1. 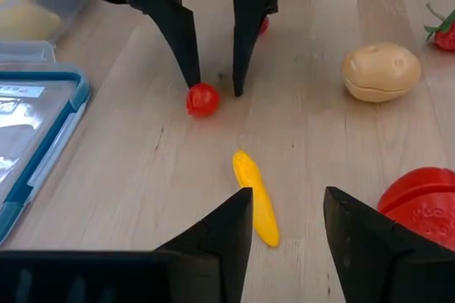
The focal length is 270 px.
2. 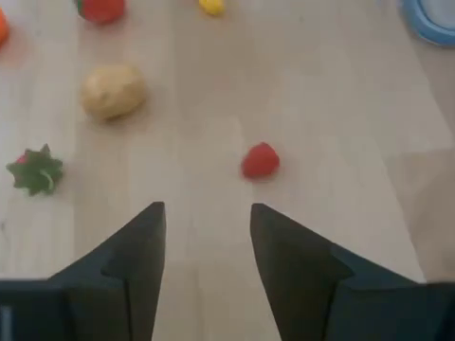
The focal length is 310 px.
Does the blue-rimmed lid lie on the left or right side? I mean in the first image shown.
Left.

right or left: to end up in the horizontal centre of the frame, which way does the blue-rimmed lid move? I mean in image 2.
Left.

